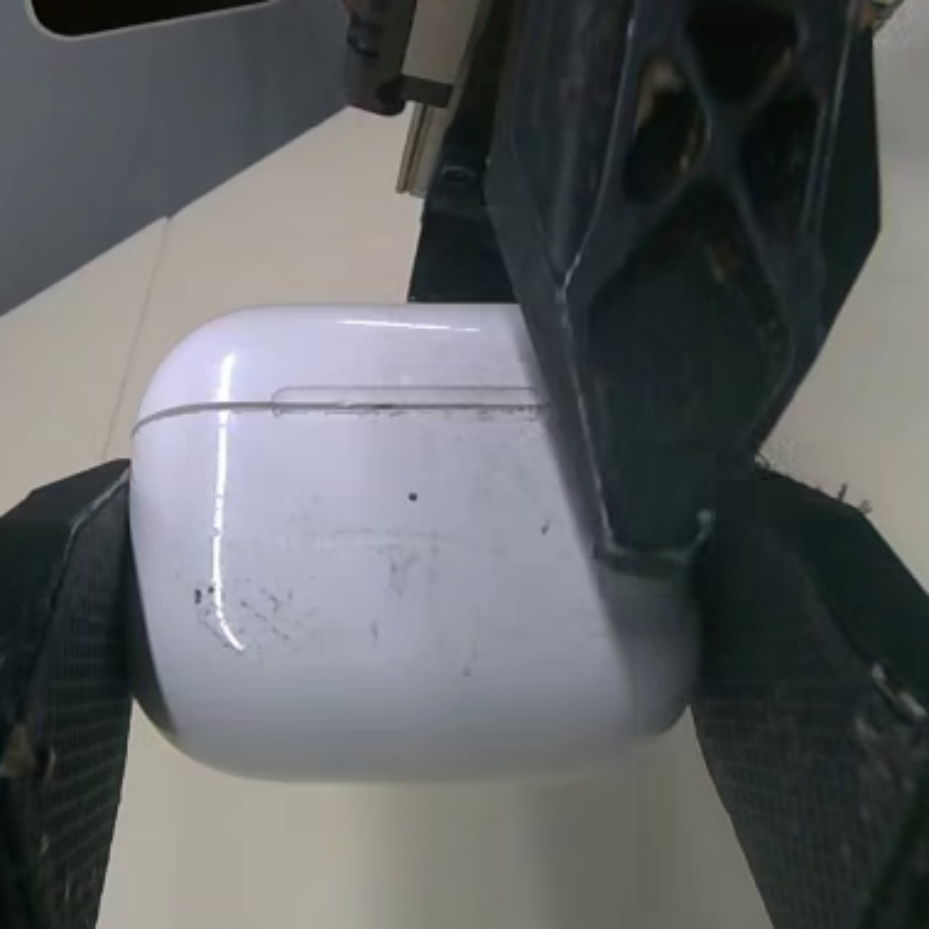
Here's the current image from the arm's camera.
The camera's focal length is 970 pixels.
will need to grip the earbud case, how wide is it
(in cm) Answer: 3.8 centimetres.
